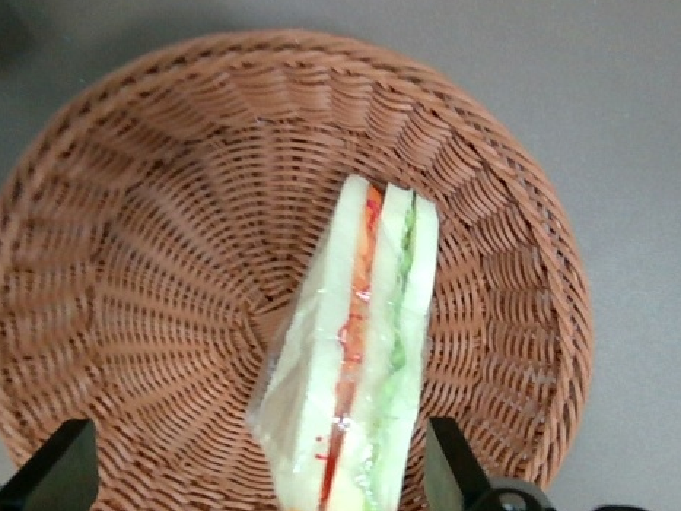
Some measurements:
<question>Looking at this photo, would you say the surface at (x=242, y=79) is nearer to the camera than the surface at (x=375, y=492)? (Y/N)</question>
<answer>N.</answer>
<question>Along the viewing direction, how far away is the wrapped wedge sandwich located at (x=353, y=352) in cm? Digits only.</question>
<answer>22.4</answer>
<question>the surface at (x=101, y=298) further than 59 centimetres from cam
(Y/N)</question>
<answer>N.</answer>
<question>How far is the wrapped wedge sandwich located at (x=353, y=352) from the surface at (x=557, y=438) in cm? Digits only.</question>
<answer>11.6</answer>
<question>Depth to the surface at (x=375, y=70), please. Give it in cm. Digits only.</question>
<answer>23.5</answer>
<question>Report the depth value at the surface at (x=557, y=438). Give it in cm. Digits only.</question>
<answer>26.7</answer>
<question>What's the depth of the surface at (x=183, y=168) in this frame in cm? Digits only.</question>
<answer>29.0</answer>
